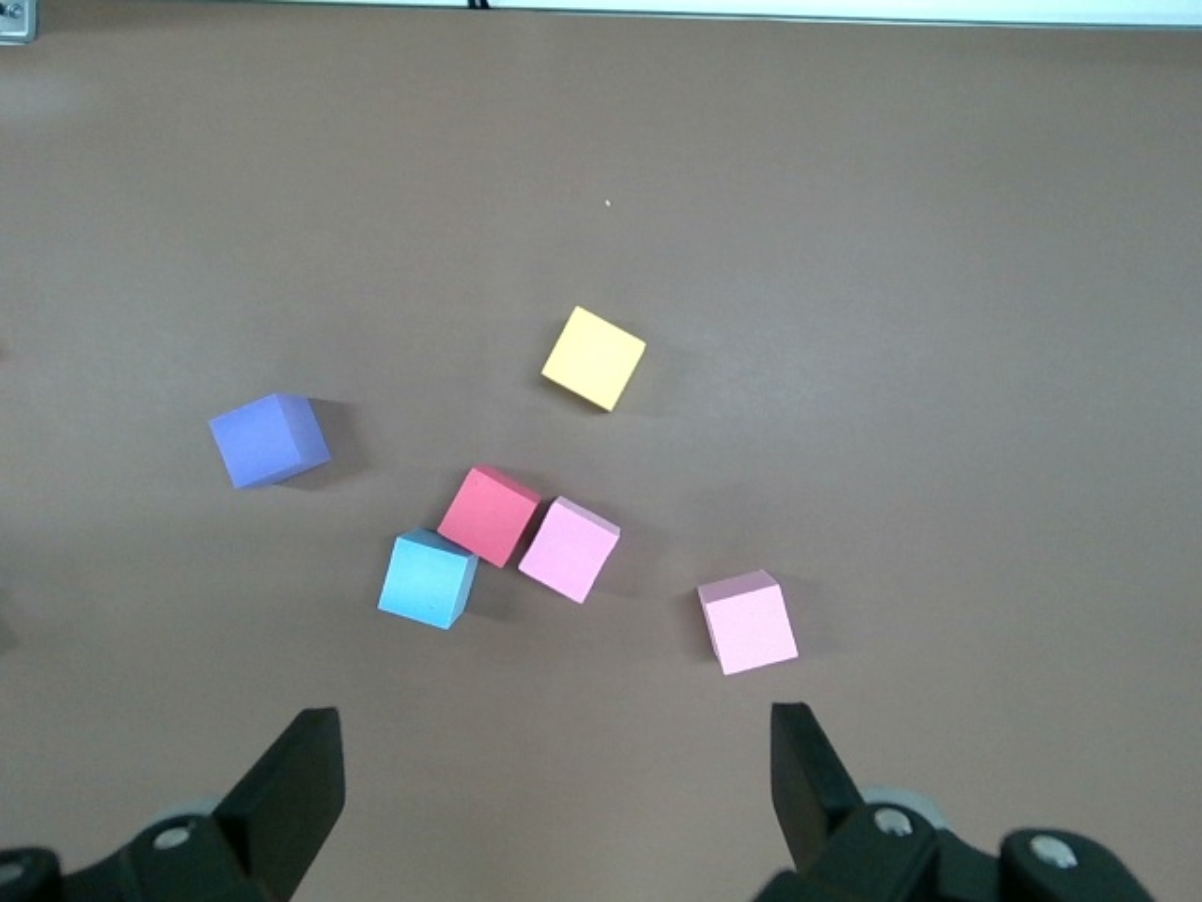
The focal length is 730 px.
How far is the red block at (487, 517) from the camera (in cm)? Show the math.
Physical size ≈ 6.4 cm
Endpoints: (470, 549), (509, 478)
Apparent size = √((509 − 470)² + (549 − 478)²) = 81 px
Distance = focal length × physical size / apparent size = 730 × 6.4 / 81 = 57.7 cm
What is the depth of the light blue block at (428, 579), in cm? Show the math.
Physical size ≈ 6.7 cm
Endpoints: (416, 619), (441, 538)
Apparent size = √((441 − 416)² + (619 − 538)²) = 85 px
Distance = focal length × physical size / apparent size = 730 × 6.7 / 85 = 57.5 cm
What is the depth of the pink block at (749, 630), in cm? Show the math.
Physical size ≈ 7.1 cm
Endpoints: (736, 578), (759, 665)
Apparent size = √((759 − 736)² + (665 − 578)²) = 90 px
Distance = focal length × physical size / apparent size = 730 × 7.1 / 90 = 57.6 cm
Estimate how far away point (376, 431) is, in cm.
63.8
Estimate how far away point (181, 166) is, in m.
0.633
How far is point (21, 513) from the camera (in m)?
0.643
